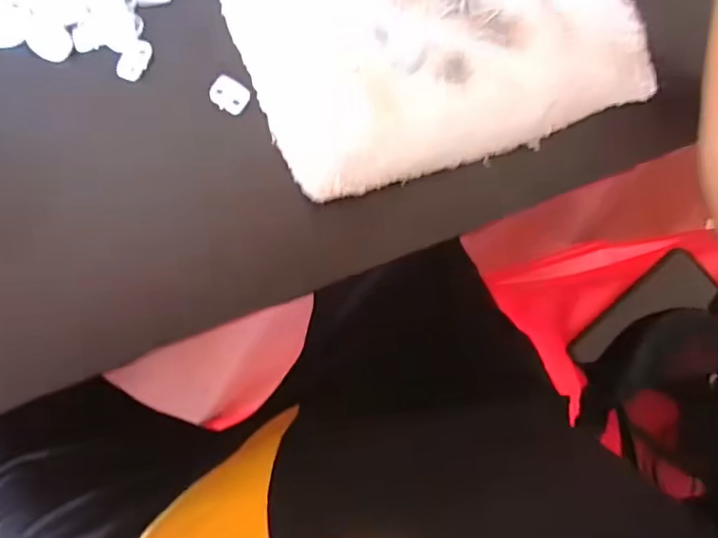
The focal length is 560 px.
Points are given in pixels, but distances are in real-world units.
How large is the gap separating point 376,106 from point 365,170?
31 mm

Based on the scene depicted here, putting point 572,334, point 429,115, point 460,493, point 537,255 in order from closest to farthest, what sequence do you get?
point 429,115, point 460,493, point 572,334, point 537,255

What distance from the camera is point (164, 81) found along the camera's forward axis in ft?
0.94

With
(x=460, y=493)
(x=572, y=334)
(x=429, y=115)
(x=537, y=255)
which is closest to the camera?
(x=429, y=115)

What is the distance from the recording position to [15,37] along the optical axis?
0.28m

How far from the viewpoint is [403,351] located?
486mm

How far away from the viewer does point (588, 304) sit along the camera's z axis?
0.57 m

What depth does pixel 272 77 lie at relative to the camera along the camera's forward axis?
275 mm

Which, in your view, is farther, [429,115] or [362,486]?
[362,486]

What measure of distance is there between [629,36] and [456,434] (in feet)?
1.04

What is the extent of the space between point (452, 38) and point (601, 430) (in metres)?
0.41

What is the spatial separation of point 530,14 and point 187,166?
19.3 centimetres

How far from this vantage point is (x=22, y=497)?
42.7 cm

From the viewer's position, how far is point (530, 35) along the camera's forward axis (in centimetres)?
28.3

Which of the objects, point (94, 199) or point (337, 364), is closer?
point (94, 199)

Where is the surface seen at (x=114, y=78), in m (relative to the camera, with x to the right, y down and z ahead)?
(-0.123, -0.096, 0.283)

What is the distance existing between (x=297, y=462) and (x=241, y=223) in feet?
0.82

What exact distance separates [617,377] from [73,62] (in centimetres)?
50.0

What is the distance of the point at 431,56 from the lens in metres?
0.28

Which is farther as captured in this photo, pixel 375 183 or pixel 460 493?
pixel 460 493

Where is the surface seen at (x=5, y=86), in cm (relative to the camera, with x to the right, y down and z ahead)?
(-17.5, -9.0, 27.9)

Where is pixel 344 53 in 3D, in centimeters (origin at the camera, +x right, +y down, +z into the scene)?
(-0.7, -10.5, 27.6)

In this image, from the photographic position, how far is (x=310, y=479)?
1.522ft
